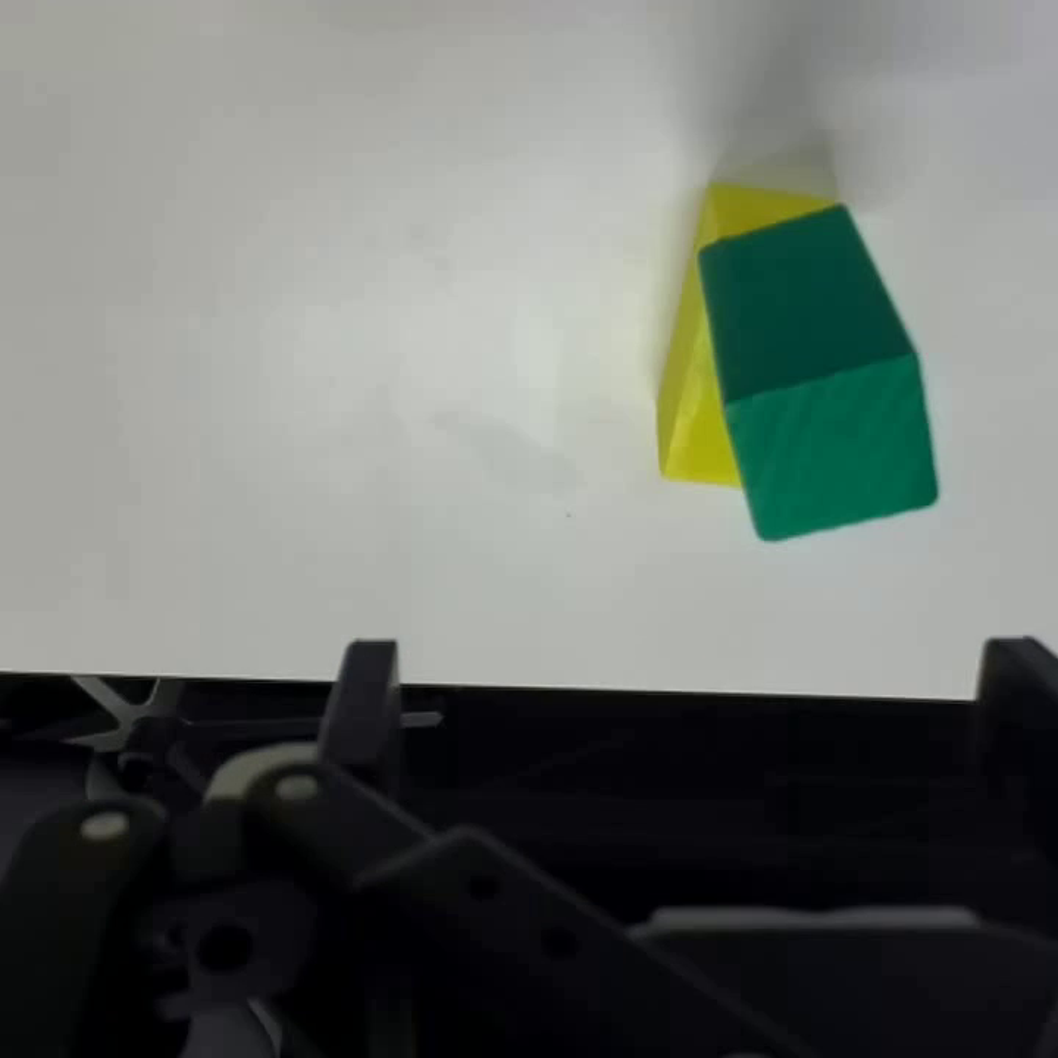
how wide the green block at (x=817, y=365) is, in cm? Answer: roughly 2.8 cm
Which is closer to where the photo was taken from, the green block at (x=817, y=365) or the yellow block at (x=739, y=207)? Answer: The green block is nearer the lens.
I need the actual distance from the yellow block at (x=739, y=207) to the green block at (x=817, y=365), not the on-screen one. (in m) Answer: Around 0.074 m.
